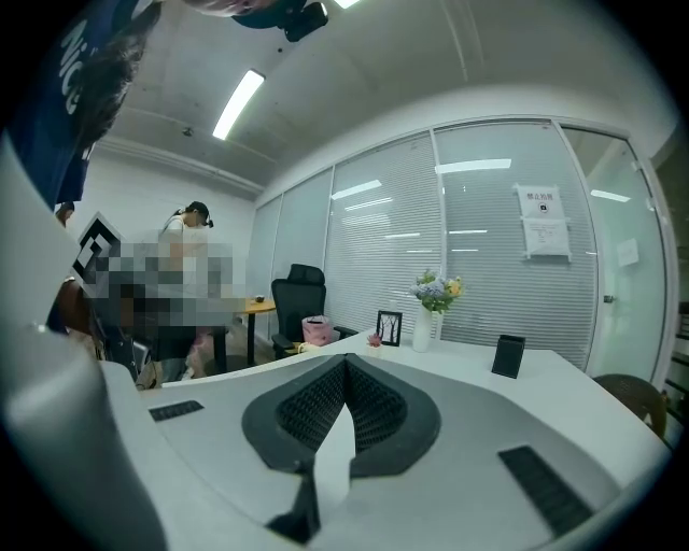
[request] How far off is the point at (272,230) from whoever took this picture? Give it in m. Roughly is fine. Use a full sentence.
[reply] Seen from the camera, the point at (272,230) lies at a depth of 2.3 meters.
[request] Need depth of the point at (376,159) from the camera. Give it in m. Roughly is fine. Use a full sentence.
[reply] The distance between the lens and the point at (376,159) is 1.3 meters.
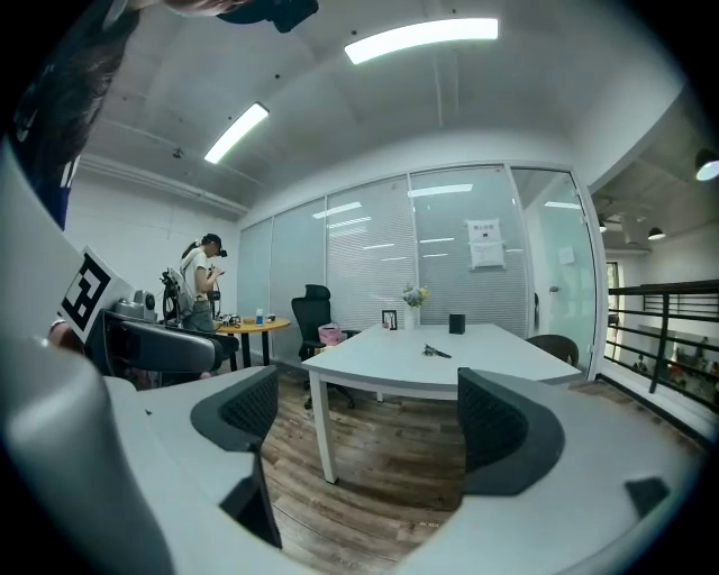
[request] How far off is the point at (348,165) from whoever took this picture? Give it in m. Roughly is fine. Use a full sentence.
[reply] Seen from the camera, the point at (348,165) lies at a depth of 2.0 meters.
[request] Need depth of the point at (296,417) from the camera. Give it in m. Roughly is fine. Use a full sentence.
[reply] The distance between the lens and the point at (296,417) is 1.2 meters.
